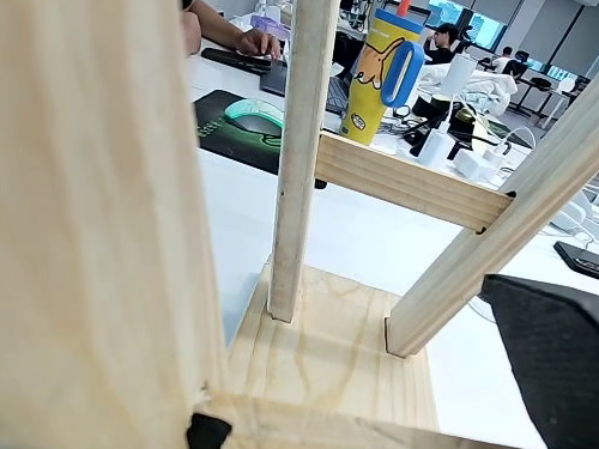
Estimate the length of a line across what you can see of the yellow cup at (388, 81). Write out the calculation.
Real size ~ 9.4 cm
Edges: (356, 71), (412, 89)
Size in the image = sqrt((412 - 356)**2 + (89 - 71)**2) = 59 px
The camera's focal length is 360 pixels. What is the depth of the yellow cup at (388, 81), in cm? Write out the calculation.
Depth = focal length * real size / size in the image = 360 * 9.4 / 59 = 57.4 cm
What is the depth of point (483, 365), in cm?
27.6
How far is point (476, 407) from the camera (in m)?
0.245
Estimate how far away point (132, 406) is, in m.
0.050
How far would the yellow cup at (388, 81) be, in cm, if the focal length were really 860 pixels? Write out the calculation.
Depth = focal length * real size / size in the image = 860 * 9.4 / 59 = 137.0 cm
